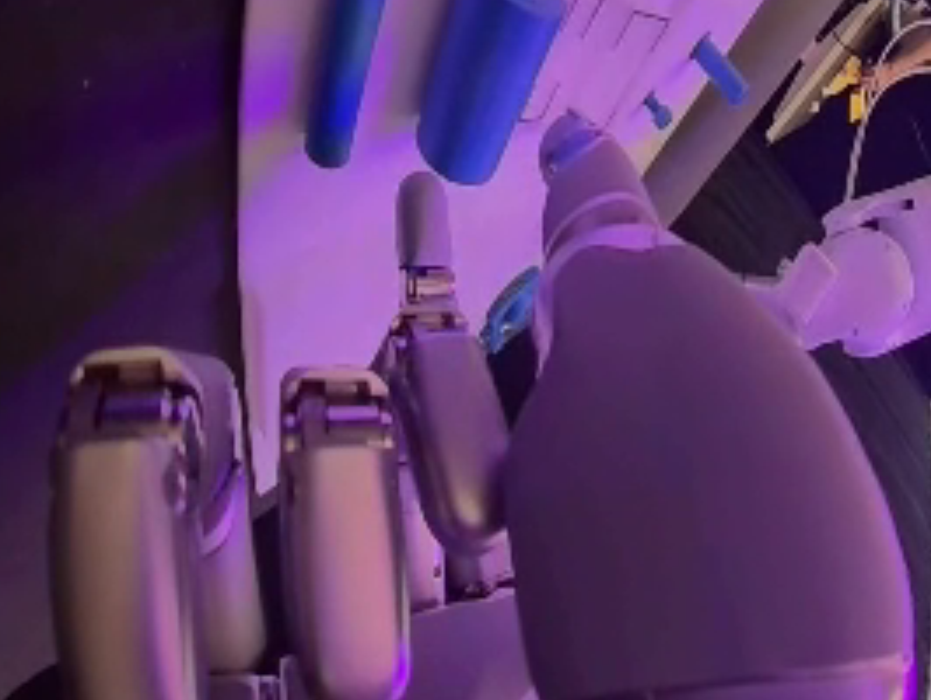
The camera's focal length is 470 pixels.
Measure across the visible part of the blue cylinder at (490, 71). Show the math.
Physical size: about 2.9 cm
Opposite edges: (439, 49), (529, 88)
Apparent size = sqrt((529 - 439)^2 + (88 - 49)^2) = 98 px
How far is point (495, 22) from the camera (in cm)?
12.1
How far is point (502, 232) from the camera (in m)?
0.30
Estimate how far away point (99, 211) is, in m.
0.10
